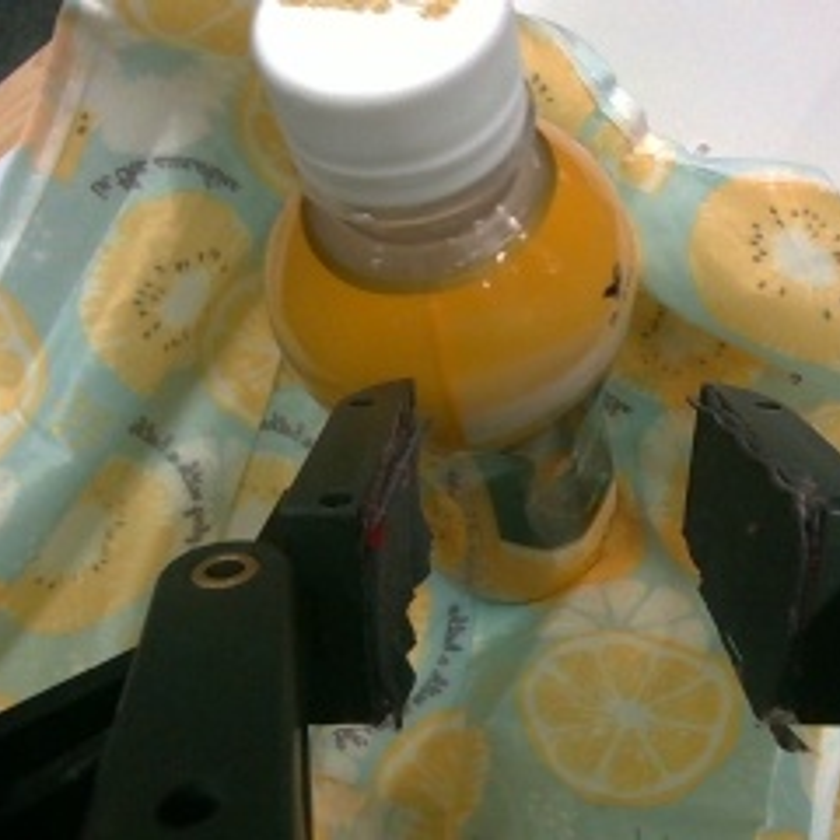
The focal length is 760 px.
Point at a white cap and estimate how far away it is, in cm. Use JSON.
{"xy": [397, 89], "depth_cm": 8.0}
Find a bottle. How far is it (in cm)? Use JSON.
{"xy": [453, 267], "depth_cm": 10.2}
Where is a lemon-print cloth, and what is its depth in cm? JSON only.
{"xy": [85, 435], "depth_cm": 16.8}
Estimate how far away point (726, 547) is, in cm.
9.2
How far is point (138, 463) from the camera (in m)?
0.205
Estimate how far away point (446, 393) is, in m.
0.097
